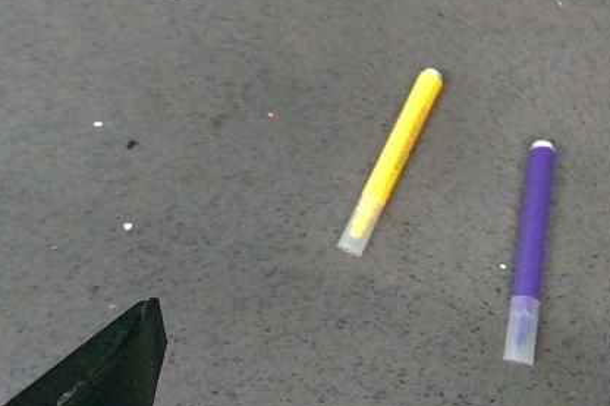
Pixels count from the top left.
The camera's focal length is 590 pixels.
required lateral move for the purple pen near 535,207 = right
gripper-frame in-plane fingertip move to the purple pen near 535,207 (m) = 0.106 to the right, then 0.103 down
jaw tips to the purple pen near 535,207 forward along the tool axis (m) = 0.214
